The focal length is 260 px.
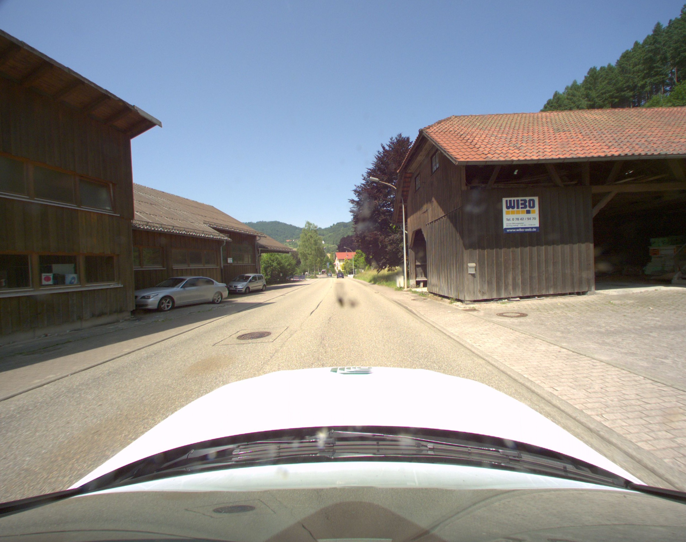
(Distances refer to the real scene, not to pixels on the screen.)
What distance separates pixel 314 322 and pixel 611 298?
389 inches

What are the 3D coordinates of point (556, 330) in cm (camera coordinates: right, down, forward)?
(456, 131, 560)

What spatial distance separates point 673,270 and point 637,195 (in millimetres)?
3588

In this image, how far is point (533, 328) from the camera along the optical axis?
588 centimetres

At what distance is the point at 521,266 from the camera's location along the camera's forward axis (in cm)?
932

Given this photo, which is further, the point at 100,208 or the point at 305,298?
the point at 305,298

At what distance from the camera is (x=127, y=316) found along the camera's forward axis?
30.1 ft

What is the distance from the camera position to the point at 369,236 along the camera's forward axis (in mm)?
23214

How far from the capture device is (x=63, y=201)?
7.46m

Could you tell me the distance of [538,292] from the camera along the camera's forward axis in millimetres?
9347

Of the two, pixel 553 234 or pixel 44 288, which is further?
pixel 553 234

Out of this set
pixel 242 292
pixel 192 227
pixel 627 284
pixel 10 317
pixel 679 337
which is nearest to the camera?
pixel 679 337

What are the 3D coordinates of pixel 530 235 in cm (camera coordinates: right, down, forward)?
(662, -121, 928)

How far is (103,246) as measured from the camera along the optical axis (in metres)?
8.40

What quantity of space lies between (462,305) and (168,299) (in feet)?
38.6

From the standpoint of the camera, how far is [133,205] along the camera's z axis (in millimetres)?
9321

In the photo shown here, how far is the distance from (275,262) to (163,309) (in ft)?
117

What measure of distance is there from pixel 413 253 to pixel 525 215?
27.1ft

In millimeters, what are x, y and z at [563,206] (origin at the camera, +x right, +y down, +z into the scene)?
(7779, -2264, 9280)

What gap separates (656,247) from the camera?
13.5 meters

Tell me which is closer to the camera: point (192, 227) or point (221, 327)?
point (221, 327)

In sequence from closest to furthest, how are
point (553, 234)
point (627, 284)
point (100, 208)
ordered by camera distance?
point (100, 208) → point (553, 234) → point (627, 284)

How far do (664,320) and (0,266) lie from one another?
2001 cm
